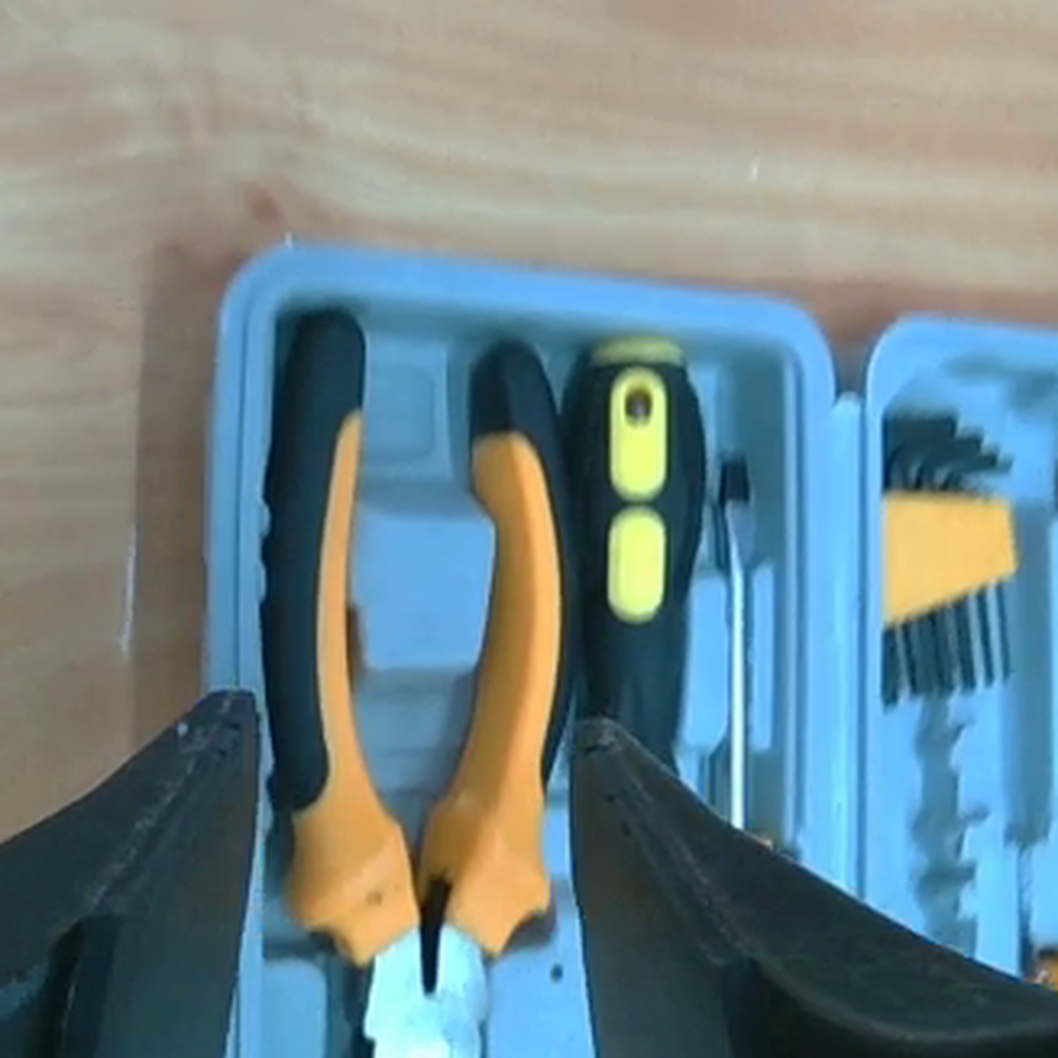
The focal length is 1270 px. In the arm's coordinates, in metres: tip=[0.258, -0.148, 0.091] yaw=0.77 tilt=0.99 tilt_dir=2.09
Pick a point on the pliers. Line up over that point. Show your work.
Pliers: pixel (418, 933)
Going straight down, the gripper lands at: (284, 716)
Offset right in the image ~ 0.025 m
Offset up in the image ~ -0.037 m
Image right, in the arm's axes = (cos(yaw), sin(yaw)) = (cos(0.77), sin(0.77)) = (0.718, 0.696)
Image up, in the arm's axes = (-sin(yaw), cos(yaw)) = (-0.696, 0.718)
Move = offset right * image right + offset up * image up = 0.025 * (0.718, 0.696) + (-0.037) * (-0.696, 0.718) = (0.044, -0.009) m
Target = tip + move = (0.258, -0.148) + (0.044, -0.009) = (0.302, -0.157) m
Length of the move = sqrt(0.044**2 + (-0.009)**2) = 0.045 m
Lined up already (within 0.02 m)? 0.045 >= 0.02, so no
